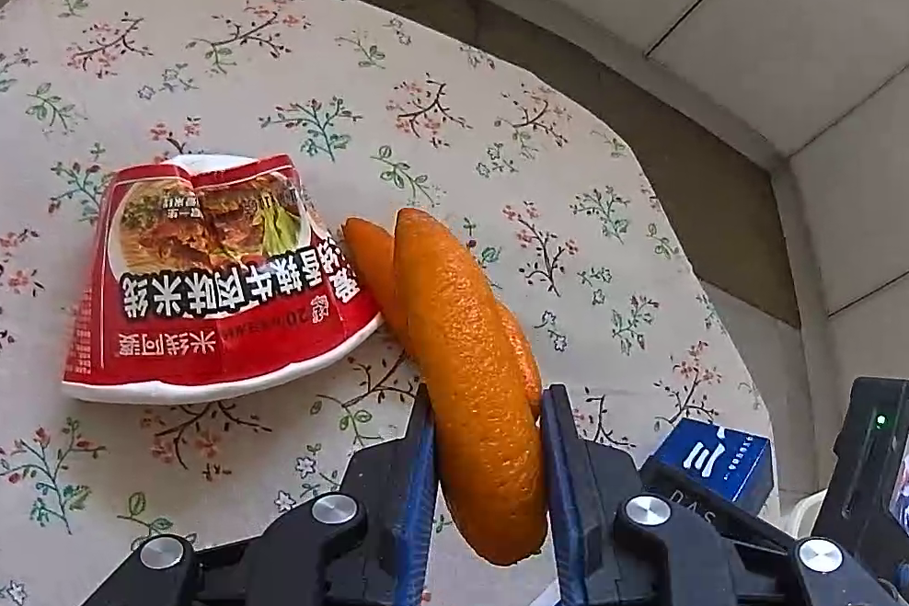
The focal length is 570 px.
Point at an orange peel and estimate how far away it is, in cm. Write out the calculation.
Position in the image: (473, 382)
Edge pixels: (428, 393), (523, 370)
Apparent span = sqrt((523 - 428)^2 + (393 - 370)^2) = 98 px
Physical span ≈ 2.0 cm
Depth = focal length * physical span / apparent span = 570 * 2.0 / 98 = 11.6 cm
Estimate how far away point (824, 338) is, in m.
0.87
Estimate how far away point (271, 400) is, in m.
0.22
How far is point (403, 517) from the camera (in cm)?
7.7
